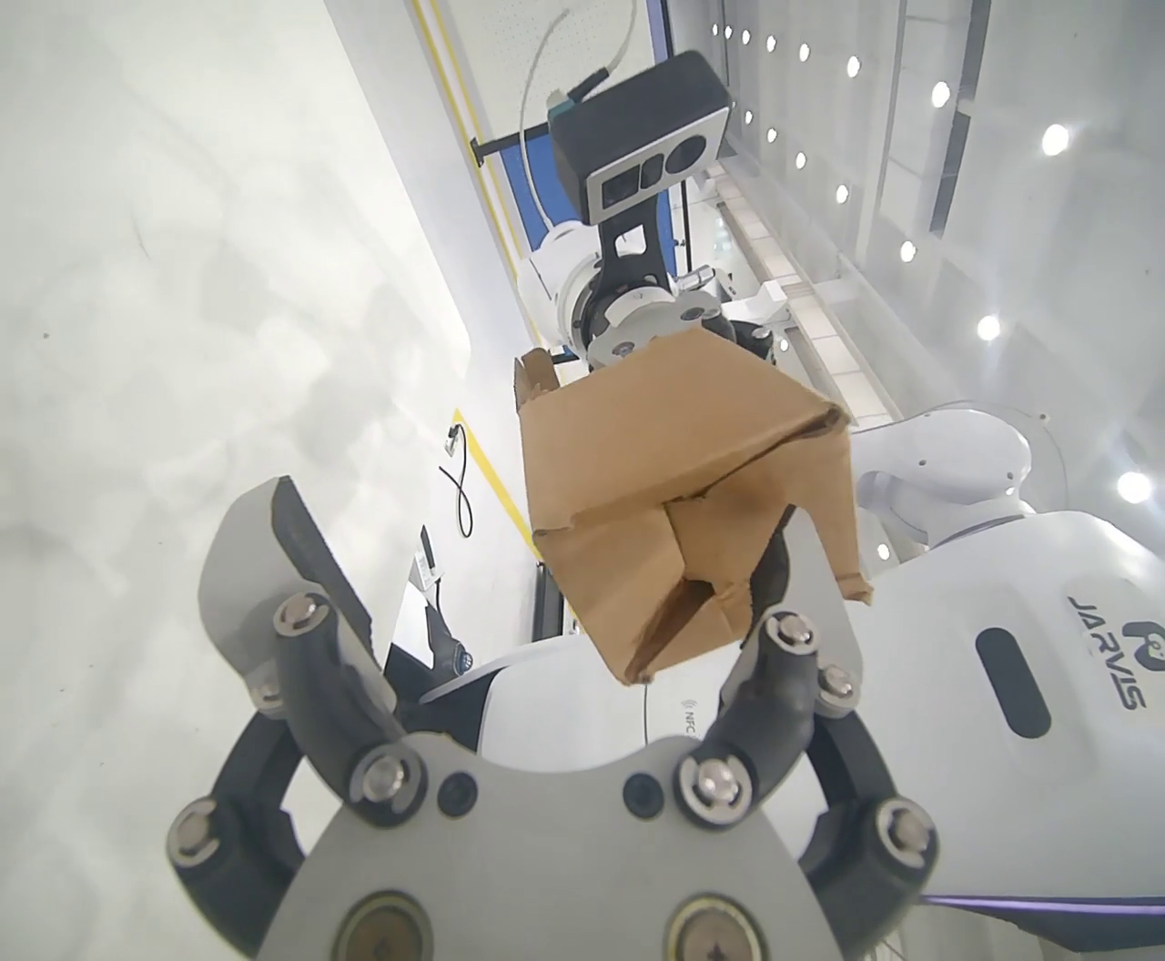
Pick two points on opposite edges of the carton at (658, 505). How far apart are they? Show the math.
True size: about 8.2 cm
Edges: (539, 549), (850, 437)
Size in the image = sqrt((850 - 539)^2 + (549 - 437)^2) = 331 px
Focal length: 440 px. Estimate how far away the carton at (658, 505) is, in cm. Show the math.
Depth = focal length * true size / size in the image = 440 * 8.2 / 331 = 10.9 cm
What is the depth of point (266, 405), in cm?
27.4
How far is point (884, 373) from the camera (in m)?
4.515
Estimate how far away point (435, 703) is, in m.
0.736
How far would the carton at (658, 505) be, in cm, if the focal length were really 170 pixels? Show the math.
Depth = focal length * true size / size in the image = 170 * 8.2 / 331 = 4.2 cm
